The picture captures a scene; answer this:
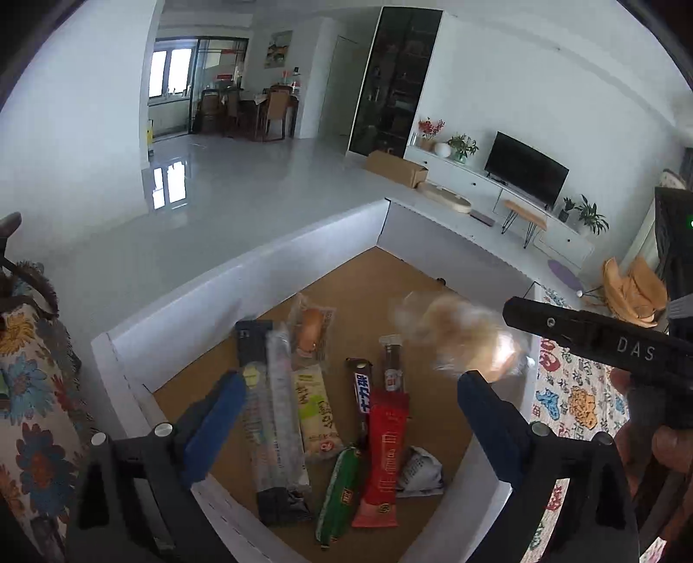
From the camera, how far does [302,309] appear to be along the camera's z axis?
1.090 feet

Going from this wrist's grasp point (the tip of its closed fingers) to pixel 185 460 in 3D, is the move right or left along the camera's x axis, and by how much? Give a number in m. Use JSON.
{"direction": "left", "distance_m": 0.046}

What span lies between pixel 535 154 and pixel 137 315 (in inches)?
124.00

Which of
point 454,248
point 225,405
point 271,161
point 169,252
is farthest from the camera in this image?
point 271,161

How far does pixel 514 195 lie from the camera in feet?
7.26

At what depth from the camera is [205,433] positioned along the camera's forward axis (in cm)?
6.7

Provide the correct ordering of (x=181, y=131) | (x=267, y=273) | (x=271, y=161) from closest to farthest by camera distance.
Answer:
(x=267, y=273) < (x=271, y=161) < (x=181, y=131)

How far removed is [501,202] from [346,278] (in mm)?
2652

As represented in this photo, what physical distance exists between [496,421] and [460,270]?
1.304ft

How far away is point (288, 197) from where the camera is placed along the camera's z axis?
1.93 metres

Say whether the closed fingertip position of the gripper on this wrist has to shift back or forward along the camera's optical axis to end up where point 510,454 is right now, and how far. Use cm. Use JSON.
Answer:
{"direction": "back", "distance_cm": 7.2}

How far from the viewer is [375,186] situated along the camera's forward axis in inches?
95.85

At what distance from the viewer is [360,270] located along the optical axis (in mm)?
441

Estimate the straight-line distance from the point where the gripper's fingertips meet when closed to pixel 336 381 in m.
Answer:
0.16

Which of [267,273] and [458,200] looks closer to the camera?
[267,273]

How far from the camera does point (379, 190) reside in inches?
93.26

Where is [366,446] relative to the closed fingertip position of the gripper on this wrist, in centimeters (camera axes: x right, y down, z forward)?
(1.5, 10.4, 9.2)

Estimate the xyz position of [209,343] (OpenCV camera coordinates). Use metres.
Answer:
(-0.159, 0.052, 0.269)

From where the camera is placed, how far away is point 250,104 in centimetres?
298.2

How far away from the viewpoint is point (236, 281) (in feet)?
0.85

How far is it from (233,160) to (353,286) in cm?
287.9

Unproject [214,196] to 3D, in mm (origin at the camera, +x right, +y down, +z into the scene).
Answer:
(-1049, -781, 1762)

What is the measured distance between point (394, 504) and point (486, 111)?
3.25 meters

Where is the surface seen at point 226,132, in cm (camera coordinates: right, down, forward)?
(-202.9, -269.9, 339.9)

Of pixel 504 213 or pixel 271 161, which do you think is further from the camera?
pixel 271 161

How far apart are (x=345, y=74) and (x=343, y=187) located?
2.57 m

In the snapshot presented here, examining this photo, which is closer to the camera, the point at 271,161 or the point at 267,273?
the point at 267,273
